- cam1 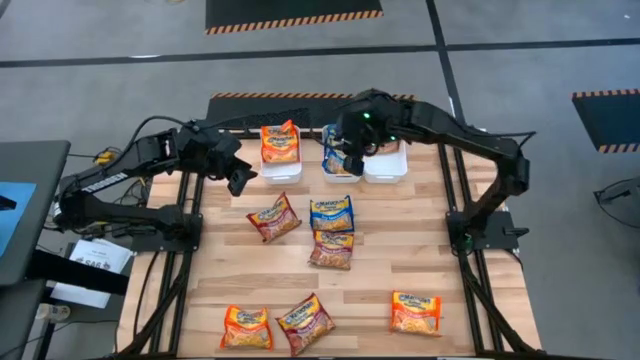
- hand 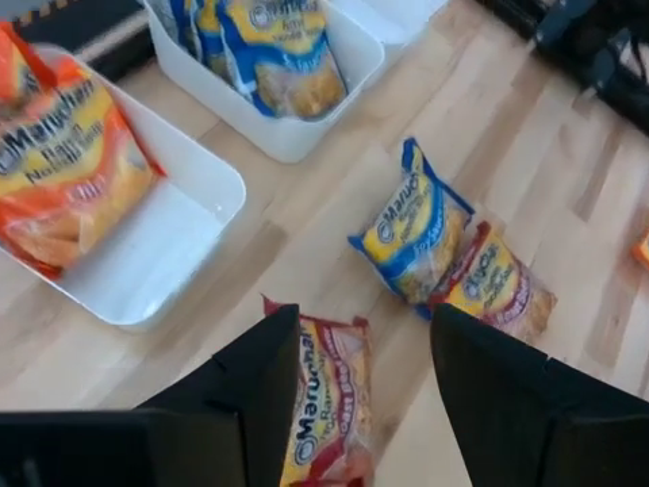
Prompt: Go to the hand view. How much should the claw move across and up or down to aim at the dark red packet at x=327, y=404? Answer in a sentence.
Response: Aligning the claw with the dark red packet at x=327, y=404 in the end effector's frame takes 0.3 in to the left and 6.1 in down.

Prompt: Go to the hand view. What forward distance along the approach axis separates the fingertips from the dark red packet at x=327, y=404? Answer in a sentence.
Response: The forward offset of the dark red packet at x=327, y=404 from the gripper's fingertips along the gripper's axis is 6.1 in.

